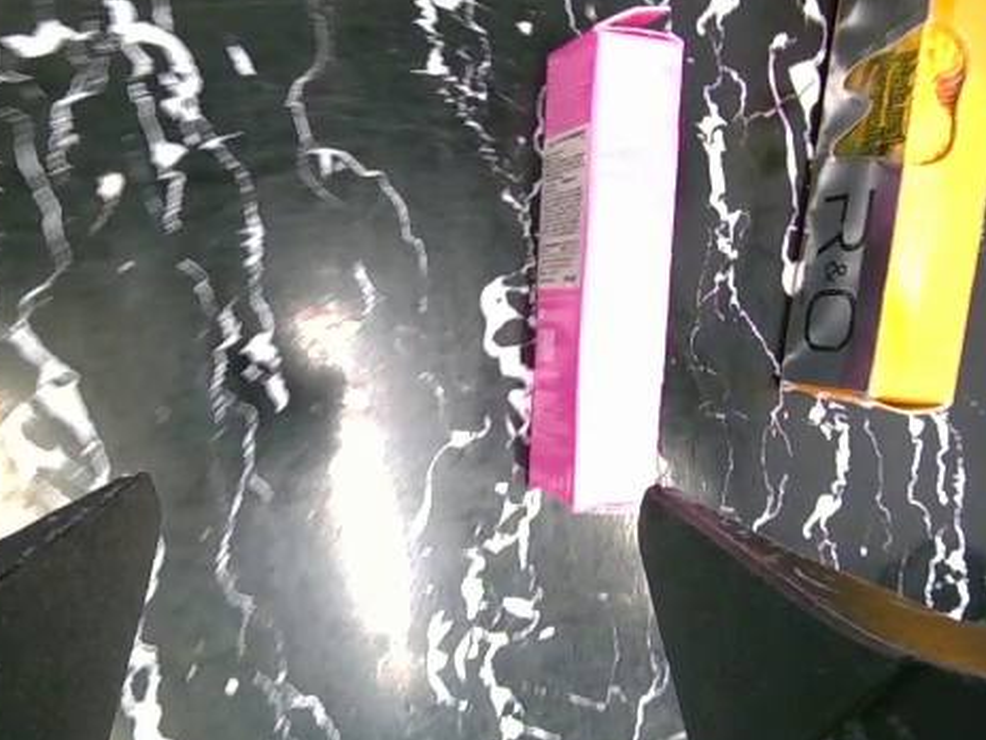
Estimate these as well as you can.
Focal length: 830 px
1. If I poke the orange box @ (910, 137) on its right side, will it slide toward the centre of the photo?
yes
2. If you stood in front of the camera facing into its lens, which hand would be on the side of the orange box @ (910, 137): right or left?
left
